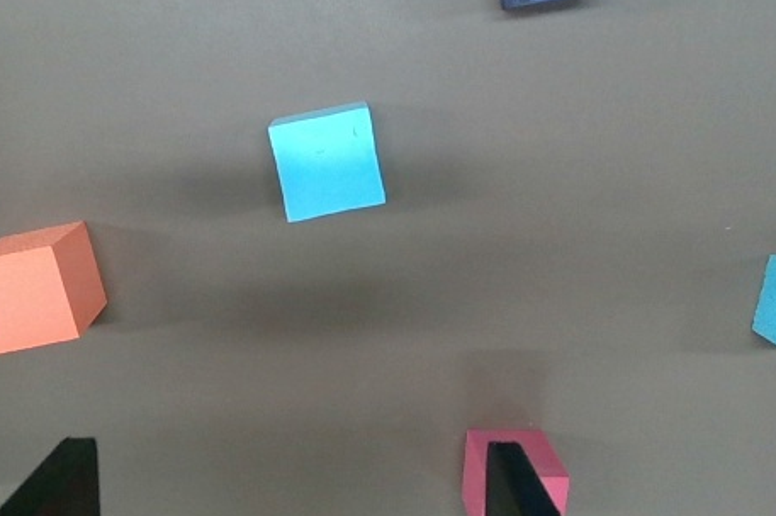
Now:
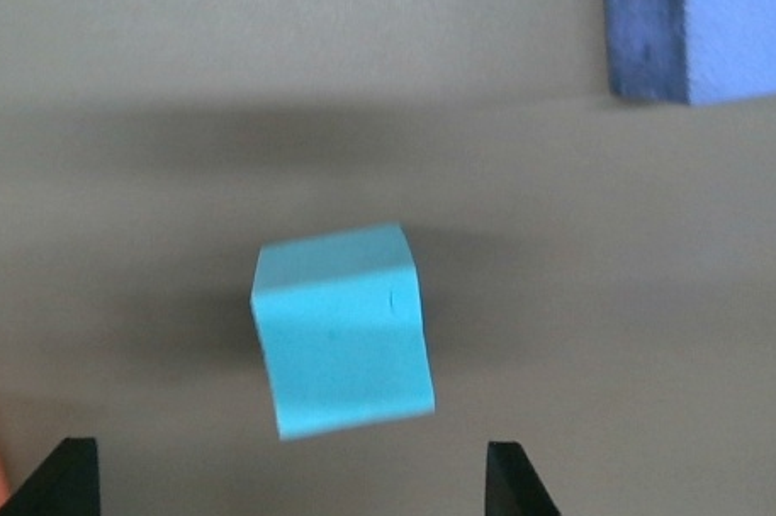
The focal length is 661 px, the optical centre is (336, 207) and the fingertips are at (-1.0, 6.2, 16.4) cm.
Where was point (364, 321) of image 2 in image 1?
[337, 142]
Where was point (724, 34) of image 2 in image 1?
out of view
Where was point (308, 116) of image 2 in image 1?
[304, 30]
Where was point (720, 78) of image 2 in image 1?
out of view
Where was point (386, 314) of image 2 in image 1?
[351, 137]
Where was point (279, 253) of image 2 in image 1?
[286, 118]
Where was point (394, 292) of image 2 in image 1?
[355, 123]
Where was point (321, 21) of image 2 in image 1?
out of view
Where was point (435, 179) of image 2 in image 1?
[389, 70]
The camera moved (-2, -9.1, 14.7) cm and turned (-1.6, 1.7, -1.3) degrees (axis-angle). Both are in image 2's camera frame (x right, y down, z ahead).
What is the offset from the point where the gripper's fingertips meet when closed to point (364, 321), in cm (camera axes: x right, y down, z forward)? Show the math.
Same point in image 1: (337, 142)
Lens distortion: small
Corrected for the turn = (337, 142) rotated by (1.6, -1.7, 1.3) degrees = (319, 123)
Parallax in y = 123 − 321 = -198 px
Pixels from centre = 123 − 207 = -84 px
Depth = (focal length × move down − pixels from centre × move ahead) / parallax = (661 × (-9.1) − (-84) × 14.7) / (-198) = (-6015.1 − (-1234.8)) / (-198) = -4780.3 / (-198) = 24.1 cm
Right of the camera = (x − centre x) × depth / focal length = (364 − 336) × 24.1 / 661 = 1.0 cm
Down from the camera = (y − centre y) × depth / focal length = (321 − 207) × 24.1 / 661 = 4.2 cm
From the fingertips = (right, down, depth) − fingertips = (1.0, 4.2, 24.1) − (-1.0, 6.2, 16.4) = (2.0, -2.0, 7.7) cm
Is that point where the fingertips would close? no
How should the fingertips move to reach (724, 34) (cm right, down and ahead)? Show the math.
Same point in image 1: out of view, so can't triangulate
Depth by eye ≈ 22.1 cm
Right of the camera ≈ 13.1 cm
Down from the camera ≈ -5.9 cm
From the fingertips = (right, down, depth) − fingertips = (13.1, -5.9, 22.1) − (-1.0, 6.2, 16.4) = (14.1, -12.1, 5.7) cm
Is that point where the fingertips would close? no
